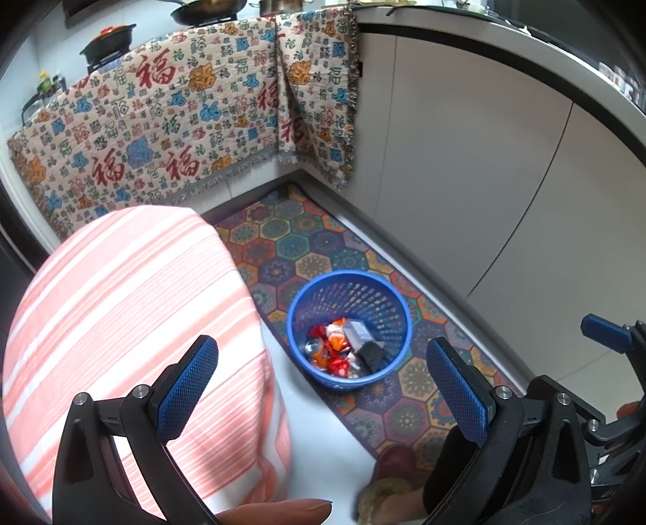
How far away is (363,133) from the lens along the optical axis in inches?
25.14

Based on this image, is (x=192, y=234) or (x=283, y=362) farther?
(x=283, y=362)

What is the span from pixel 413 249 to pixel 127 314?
0.706 m

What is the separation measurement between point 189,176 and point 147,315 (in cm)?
70.6

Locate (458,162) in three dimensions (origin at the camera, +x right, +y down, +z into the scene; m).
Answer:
(0.288, -0.229, 0.433)

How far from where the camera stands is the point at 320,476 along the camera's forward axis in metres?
0.447

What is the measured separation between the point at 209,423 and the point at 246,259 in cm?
75.0

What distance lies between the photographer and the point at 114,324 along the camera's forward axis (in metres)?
0.229

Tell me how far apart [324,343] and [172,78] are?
0.880m

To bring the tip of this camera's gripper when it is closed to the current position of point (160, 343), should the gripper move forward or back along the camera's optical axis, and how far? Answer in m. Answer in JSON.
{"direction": "forward", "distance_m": 0.087}

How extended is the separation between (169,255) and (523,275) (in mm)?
633

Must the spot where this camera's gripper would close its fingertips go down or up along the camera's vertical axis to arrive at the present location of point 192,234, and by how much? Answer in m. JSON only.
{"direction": "up", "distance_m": 0.089}

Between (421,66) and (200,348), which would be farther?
(421,66)

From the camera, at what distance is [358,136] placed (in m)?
0.662

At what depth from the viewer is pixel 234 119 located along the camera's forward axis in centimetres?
71.4

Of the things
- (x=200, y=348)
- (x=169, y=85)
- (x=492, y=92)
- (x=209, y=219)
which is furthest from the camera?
(x=209, y=219)

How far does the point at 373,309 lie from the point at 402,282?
0.301 m

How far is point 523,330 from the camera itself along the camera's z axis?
0.442 metres

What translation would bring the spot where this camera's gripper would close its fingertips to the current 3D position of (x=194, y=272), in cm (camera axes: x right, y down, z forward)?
(-15.0, -3.5, 14.7)

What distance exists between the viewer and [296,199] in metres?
1.114

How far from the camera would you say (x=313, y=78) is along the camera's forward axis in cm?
58.3

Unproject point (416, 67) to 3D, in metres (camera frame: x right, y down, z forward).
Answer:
(0.202, -0.432, 0.371)

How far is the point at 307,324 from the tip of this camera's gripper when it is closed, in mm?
473

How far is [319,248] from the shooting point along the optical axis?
910 millimetres

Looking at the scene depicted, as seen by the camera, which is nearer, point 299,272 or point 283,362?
point 283,362

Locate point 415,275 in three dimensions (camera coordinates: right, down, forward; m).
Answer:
(0.302, 0.009, 0.764)

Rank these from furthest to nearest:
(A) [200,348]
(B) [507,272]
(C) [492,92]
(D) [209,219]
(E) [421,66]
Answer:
(D) [209,219] → (B) [507,272] → (E) [421,66] → (C) [492,92] → (A) [200,348]
